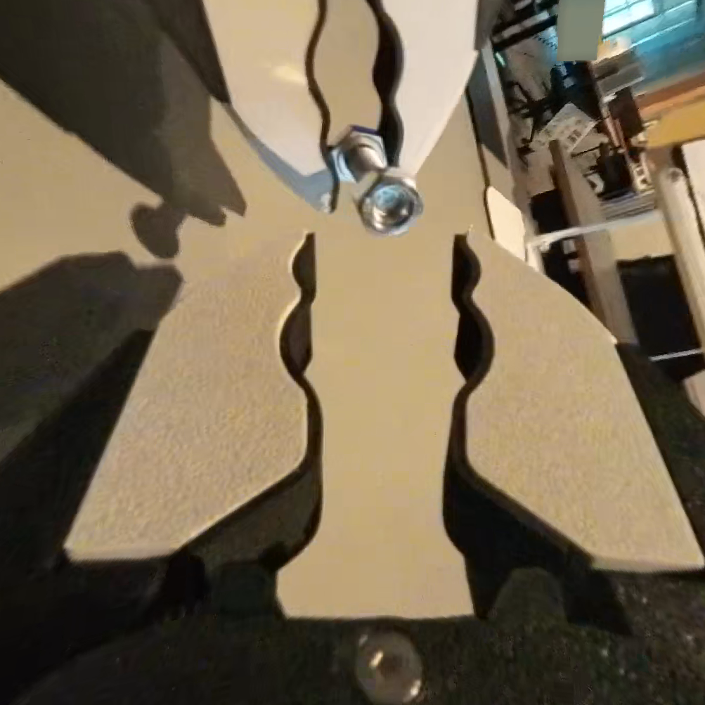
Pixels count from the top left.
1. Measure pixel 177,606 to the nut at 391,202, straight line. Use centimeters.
About 10.6 centimeters, straight-line.
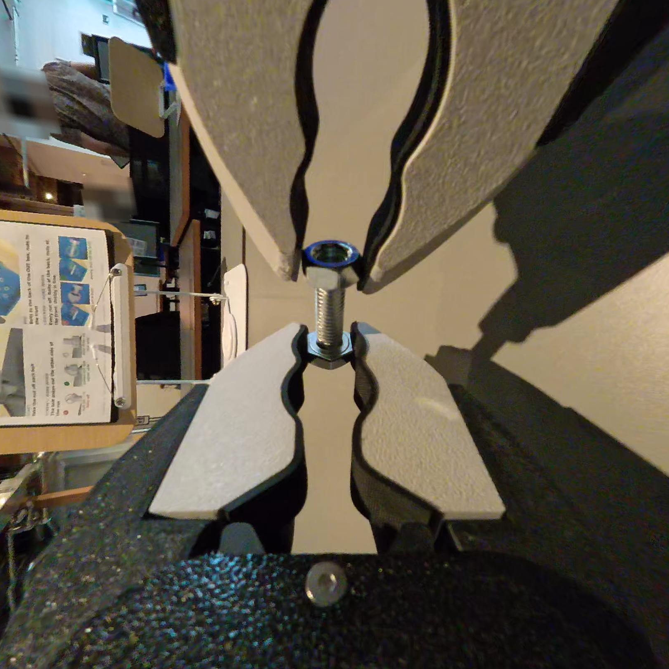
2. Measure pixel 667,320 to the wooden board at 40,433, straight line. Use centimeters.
About 66.2 centimeters, straight-line.
